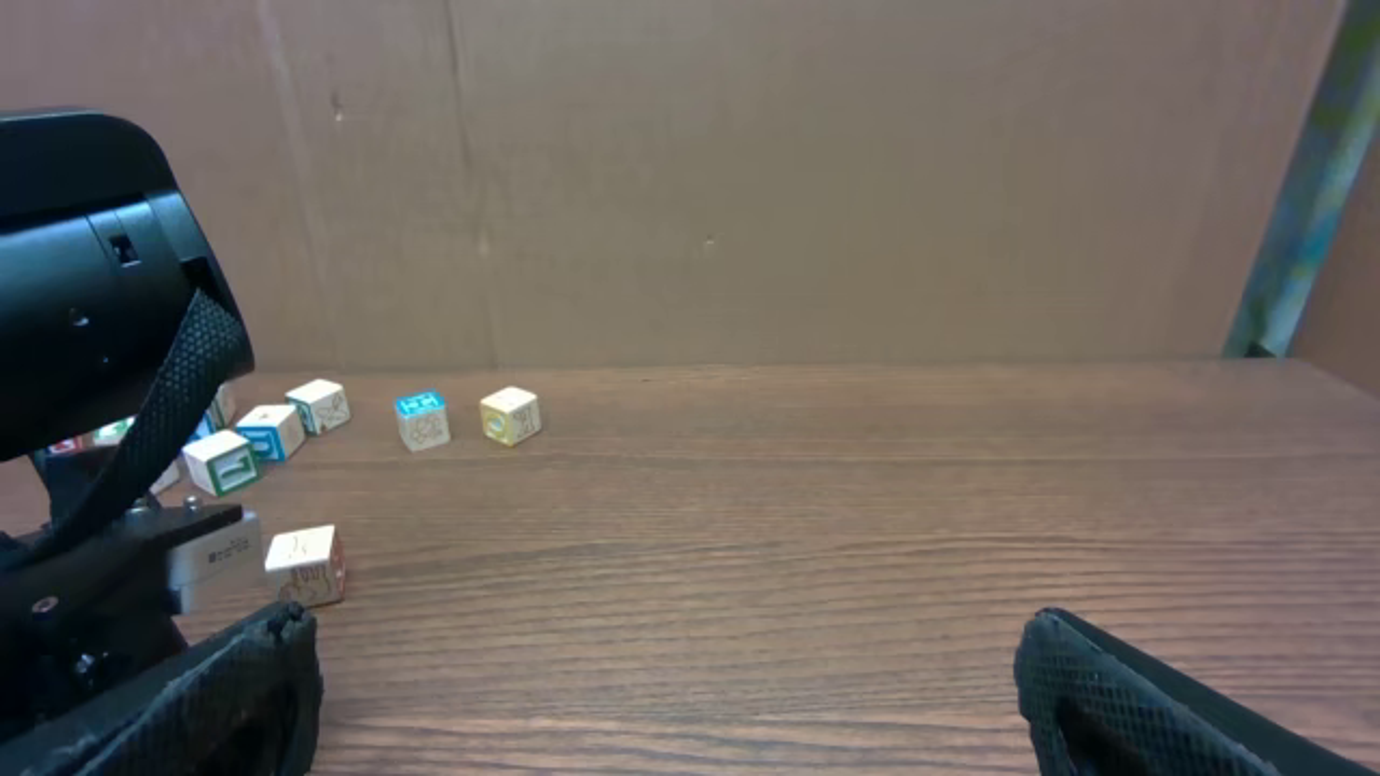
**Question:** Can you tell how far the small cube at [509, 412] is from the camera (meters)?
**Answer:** Depth: 0.501 m.

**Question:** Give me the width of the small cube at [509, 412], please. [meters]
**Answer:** 0.040 m

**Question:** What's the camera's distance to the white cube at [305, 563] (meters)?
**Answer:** It's 0.349 m away.

